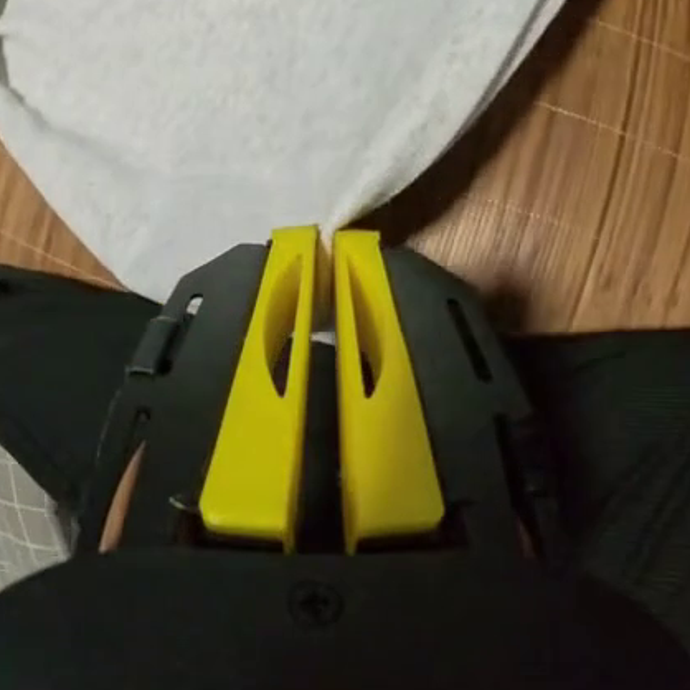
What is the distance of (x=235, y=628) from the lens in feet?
0.173

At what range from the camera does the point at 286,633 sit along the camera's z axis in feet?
0.173

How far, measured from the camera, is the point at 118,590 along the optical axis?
0.053m

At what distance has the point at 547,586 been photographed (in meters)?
0.056
